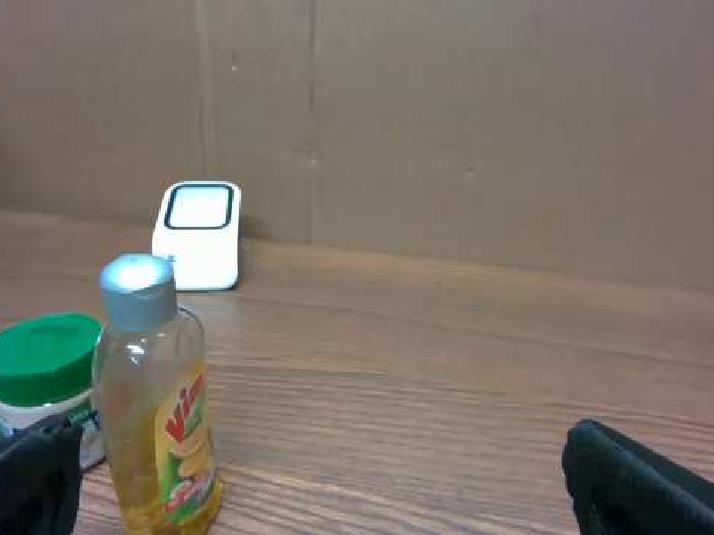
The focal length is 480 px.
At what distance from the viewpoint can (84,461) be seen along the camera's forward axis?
29.3 cm

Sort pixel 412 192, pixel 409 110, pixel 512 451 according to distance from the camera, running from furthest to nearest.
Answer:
pixel 412 192 → pixel 409 110 → pixel 512 451

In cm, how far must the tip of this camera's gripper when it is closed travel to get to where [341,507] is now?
22.1

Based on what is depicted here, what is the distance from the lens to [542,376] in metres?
0.42

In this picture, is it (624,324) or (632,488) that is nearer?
(632,488)

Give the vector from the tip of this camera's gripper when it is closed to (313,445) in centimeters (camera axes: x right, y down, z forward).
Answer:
(-2.6, 8.8, 23.6)

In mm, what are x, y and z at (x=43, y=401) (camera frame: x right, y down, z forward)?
(-177, 76, 264)

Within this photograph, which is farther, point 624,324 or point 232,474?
point 624,324

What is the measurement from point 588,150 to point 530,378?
279 mm

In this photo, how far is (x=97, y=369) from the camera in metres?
0.21

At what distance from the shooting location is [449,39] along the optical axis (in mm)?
522

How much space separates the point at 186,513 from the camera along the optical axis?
0.25 metres

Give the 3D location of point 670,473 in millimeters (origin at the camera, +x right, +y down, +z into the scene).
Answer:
(46, 30, 73)

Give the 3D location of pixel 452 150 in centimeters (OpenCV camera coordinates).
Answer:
(11.1, -13.6, 56.9)

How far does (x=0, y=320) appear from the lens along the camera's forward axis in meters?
0.45

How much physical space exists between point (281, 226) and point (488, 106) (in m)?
0.30

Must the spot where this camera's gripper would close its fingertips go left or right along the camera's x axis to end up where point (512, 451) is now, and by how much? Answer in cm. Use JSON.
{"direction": "right", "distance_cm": 11.1}

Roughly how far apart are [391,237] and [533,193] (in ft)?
0.58

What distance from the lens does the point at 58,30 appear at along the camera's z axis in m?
0.60

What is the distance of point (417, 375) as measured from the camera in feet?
1.34

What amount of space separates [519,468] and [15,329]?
1.106 feet

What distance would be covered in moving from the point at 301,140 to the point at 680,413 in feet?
1.55

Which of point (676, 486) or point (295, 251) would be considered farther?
point (295, 251)

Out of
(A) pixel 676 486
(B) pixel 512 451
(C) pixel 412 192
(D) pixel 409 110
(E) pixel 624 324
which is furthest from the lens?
(C) pixel 412 192

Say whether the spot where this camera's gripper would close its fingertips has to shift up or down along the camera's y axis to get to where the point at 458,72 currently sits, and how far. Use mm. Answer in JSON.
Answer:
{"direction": "up", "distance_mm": 249}

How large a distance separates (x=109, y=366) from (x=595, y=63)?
0.53 m

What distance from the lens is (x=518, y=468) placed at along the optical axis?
0.32 meters
